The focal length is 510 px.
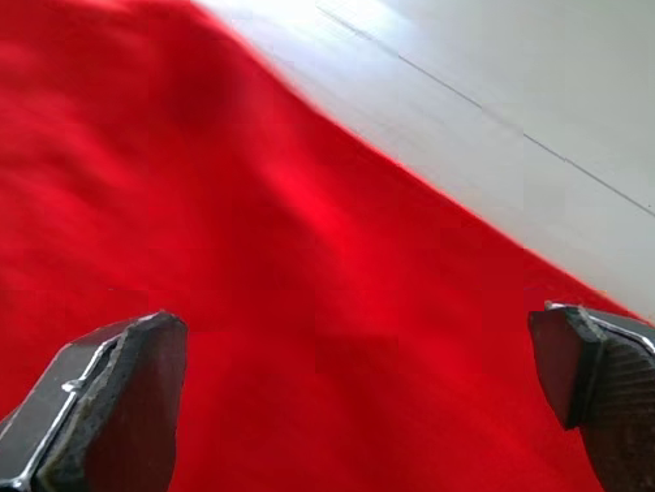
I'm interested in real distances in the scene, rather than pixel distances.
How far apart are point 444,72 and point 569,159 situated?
69mm

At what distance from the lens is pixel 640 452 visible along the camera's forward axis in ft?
0.230

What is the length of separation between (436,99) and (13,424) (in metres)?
0.206

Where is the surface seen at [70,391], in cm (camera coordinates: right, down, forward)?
(-3.2, 1.8, 6.2)

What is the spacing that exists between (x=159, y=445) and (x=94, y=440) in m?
0.025

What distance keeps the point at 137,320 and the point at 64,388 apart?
1.9 cm

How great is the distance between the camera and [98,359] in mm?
68

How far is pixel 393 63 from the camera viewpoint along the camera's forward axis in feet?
0.779

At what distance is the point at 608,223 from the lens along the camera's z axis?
0.194m

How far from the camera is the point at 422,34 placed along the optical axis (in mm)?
253

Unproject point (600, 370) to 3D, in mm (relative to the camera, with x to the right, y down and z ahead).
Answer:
(42, 19, 78)

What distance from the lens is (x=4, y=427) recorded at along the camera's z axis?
5.9 cm

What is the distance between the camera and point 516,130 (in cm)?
21.9

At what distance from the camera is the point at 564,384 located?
0.085 meters

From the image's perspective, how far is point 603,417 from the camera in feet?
0.257

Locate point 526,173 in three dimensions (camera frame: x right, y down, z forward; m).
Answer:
(0.079, -0.028, 0.204)

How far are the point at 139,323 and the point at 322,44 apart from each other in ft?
0.638

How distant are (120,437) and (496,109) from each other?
0.208 metres
